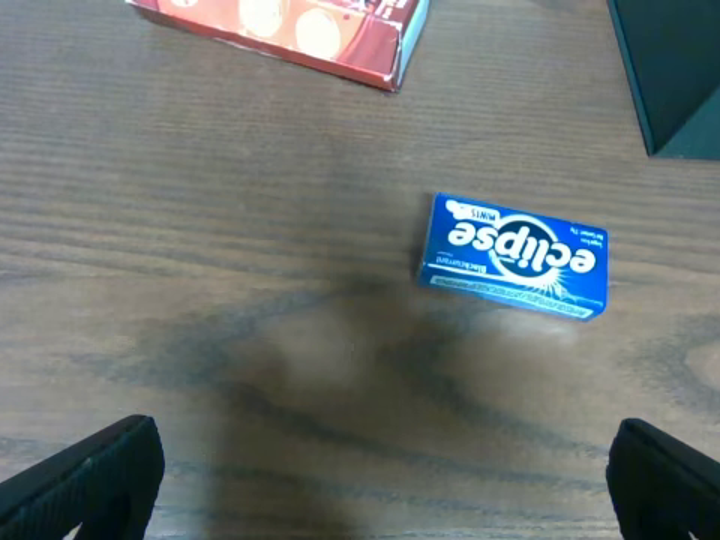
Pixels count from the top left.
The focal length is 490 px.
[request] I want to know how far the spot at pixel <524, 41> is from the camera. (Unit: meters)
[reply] ~0.28 meters
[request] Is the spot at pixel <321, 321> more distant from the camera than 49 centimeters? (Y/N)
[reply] N
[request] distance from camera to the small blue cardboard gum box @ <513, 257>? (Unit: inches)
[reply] ~8 inches
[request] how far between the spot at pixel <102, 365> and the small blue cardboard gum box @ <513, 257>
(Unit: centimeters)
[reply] ~17 centimeters
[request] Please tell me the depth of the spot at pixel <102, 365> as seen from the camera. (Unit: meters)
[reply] ~0.19 meters
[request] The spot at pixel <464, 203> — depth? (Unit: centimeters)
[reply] ~20 centimeters
